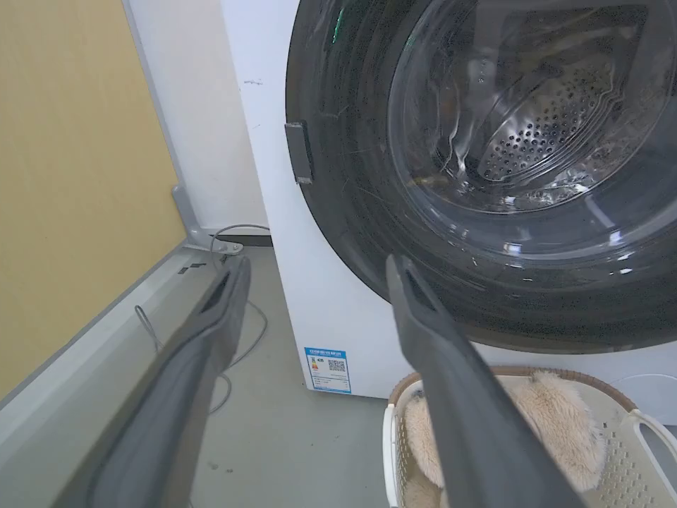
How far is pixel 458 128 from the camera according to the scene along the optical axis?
0.381m

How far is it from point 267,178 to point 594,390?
1.614 feet

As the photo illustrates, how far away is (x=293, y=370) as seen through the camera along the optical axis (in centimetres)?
71.7

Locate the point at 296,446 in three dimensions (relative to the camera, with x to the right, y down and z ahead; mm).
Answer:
(-70, 324, 583)

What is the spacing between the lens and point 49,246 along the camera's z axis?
68.9 centimetres

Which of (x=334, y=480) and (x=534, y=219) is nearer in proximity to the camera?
(x=534, y=219)

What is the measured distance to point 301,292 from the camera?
0.496 m

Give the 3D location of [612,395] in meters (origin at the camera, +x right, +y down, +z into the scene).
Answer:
(0.341, 0.177, 0.432)

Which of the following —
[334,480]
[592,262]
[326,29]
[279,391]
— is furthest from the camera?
[279,391]

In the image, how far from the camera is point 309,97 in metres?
0.320

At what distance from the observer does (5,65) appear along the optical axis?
56.0 cm

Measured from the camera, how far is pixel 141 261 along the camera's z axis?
0.936 m

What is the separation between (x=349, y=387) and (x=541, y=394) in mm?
298

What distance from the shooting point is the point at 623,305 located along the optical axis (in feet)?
1.200

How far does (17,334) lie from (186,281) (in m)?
0.446

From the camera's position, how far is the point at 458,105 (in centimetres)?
36.6

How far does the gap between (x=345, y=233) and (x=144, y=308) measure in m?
0.808

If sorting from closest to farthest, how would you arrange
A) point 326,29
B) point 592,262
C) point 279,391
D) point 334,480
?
point 326,29 → point 592,262 → point 334,480 → point 279,391

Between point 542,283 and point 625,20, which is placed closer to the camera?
point 625,20

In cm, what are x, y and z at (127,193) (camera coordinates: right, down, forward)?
(-54.4, -15.6, 86.6)

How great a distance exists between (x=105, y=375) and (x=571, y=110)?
969 millimetres

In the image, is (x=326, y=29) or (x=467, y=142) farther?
(x=467, y=142)

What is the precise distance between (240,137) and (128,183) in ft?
1.039
